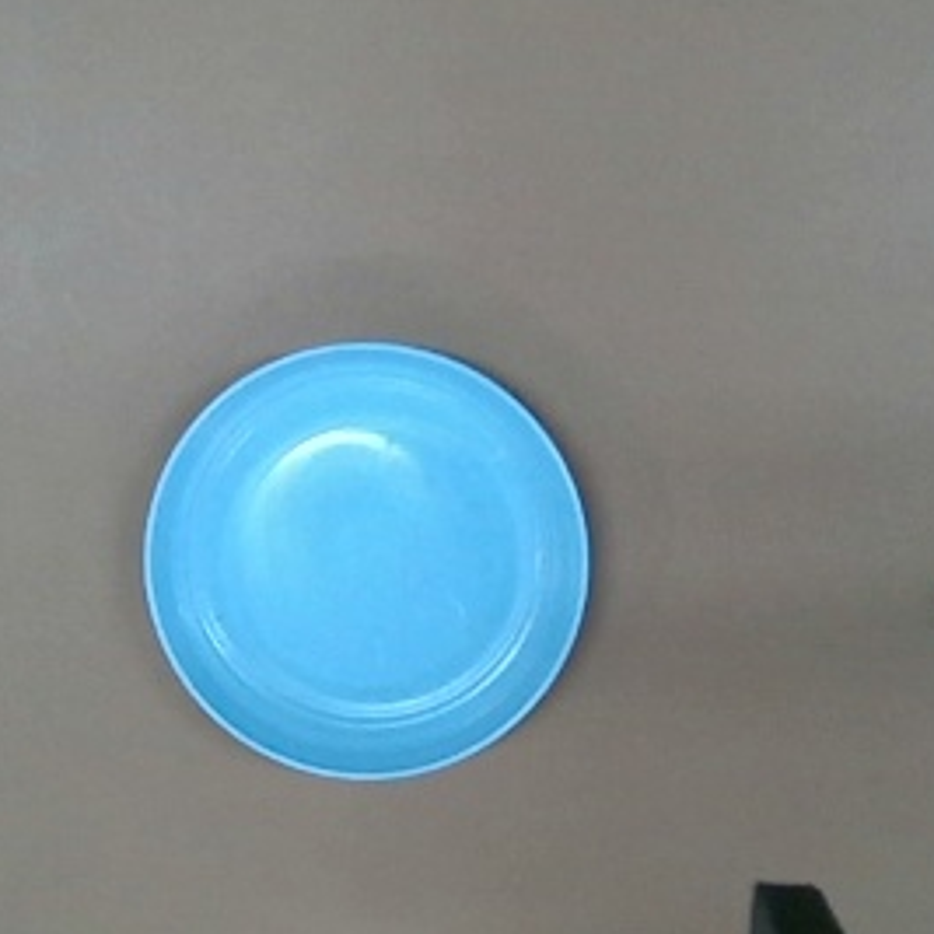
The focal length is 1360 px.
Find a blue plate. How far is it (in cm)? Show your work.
Location: (372, 564)
Edge pixels: (145, 561), (589, 561)
Size in the image = 589 - 145 = 444 px
True size: about 20.0 cm
Depth = focal length * true size / size in the image = 1360 * 20.0 / 444 = 61.3 cm
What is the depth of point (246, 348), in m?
0.625
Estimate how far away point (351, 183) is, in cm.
61.8
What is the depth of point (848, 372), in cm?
62.3
